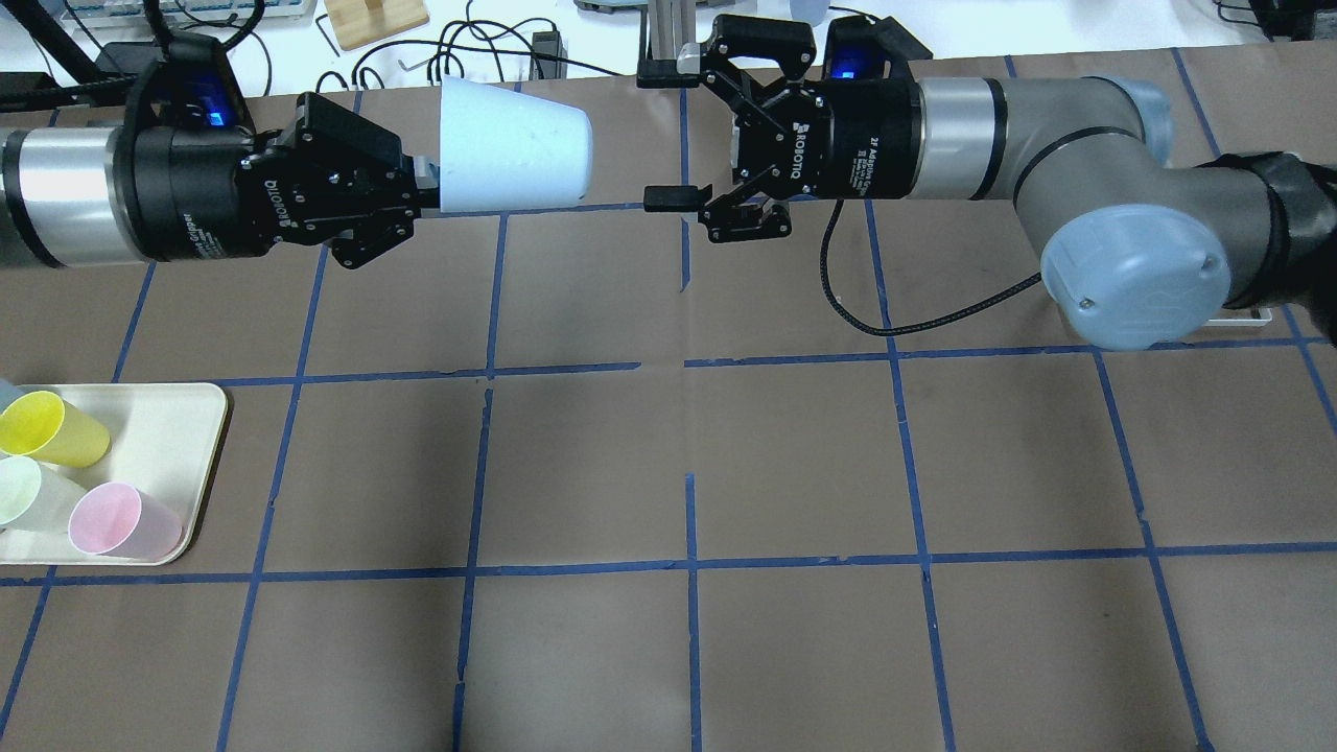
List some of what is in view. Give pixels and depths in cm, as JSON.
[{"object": "cream white cup", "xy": [33, 495], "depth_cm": 77.9}, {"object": "wooden stand", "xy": [354, 23], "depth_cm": 126.0}]
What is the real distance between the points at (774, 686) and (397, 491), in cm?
46.5
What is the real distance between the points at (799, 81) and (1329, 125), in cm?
98.9
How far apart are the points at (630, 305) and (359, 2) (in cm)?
82.6
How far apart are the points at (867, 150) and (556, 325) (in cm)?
54.5
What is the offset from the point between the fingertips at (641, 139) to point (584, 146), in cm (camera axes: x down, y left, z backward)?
2.2, 3.1, 5.4
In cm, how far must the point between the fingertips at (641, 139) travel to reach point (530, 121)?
8.8
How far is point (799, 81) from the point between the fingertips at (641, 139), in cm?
10.6
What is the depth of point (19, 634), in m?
0.797
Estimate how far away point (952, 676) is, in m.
0.727
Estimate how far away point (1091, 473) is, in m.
0.803
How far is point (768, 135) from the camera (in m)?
0.451
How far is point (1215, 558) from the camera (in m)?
0.762
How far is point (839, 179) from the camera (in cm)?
45.4
